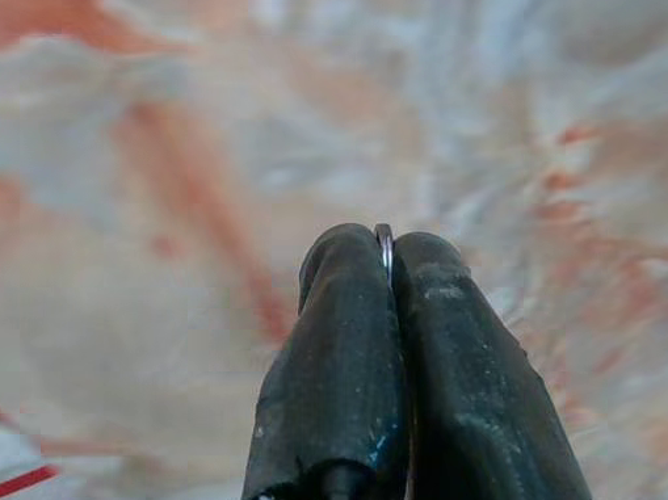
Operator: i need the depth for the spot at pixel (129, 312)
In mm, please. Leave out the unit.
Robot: 230
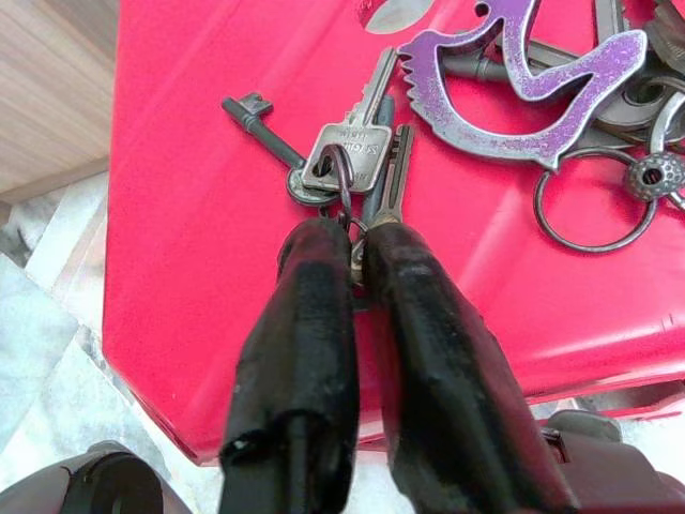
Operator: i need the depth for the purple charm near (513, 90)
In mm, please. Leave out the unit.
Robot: 115
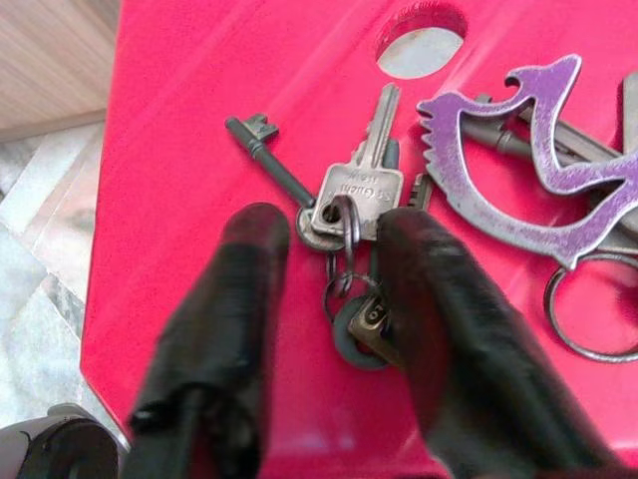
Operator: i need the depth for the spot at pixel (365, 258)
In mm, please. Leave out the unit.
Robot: 107
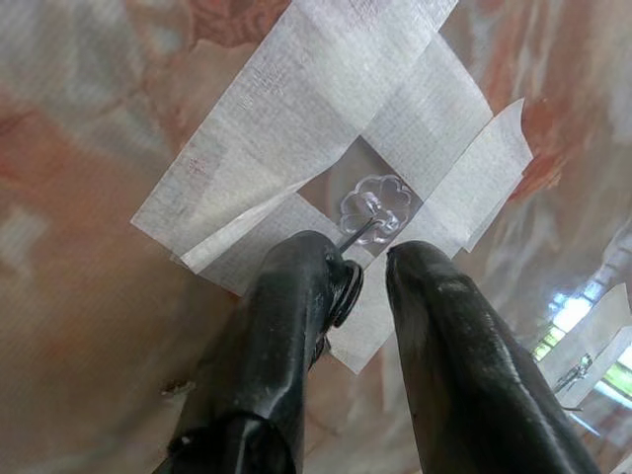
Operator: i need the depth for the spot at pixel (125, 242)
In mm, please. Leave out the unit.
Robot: 92
